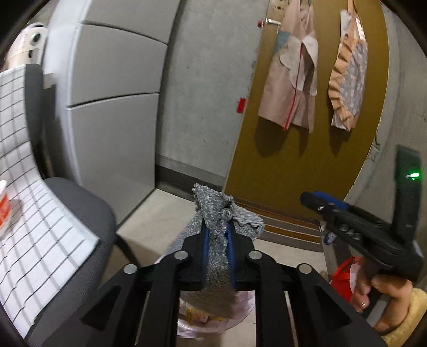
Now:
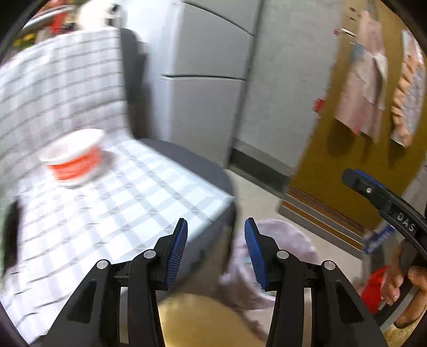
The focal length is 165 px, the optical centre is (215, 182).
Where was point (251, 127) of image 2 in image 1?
[174, 142]
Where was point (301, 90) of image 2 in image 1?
[221, 92]
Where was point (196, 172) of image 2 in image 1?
[77, 212]
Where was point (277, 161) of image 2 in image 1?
[206, 172]
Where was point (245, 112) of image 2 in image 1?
[167, 126]
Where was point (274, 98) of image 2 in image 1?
[193, 106]
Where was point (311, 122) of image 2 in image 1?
[236, 124]
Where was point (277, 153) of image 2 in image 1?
[205, 164]
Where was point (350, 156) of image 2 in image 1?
[285, 153]
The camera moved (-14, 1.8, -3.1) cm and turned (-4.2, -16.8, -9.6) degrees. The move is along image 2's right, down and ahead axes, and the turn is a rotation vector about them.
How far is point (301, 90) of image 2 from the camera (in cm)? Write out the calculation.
Same point in image 1: (221, 92)
Lens distortion: too large to triangulate
Depth by eye ≈ 67.8 cm
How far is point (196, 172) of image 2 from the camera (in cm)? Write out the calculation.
Same point in image 1: (77, 212)
Lens distortion: too large to triangulate
Depth by eye ≈ 30.2 cm
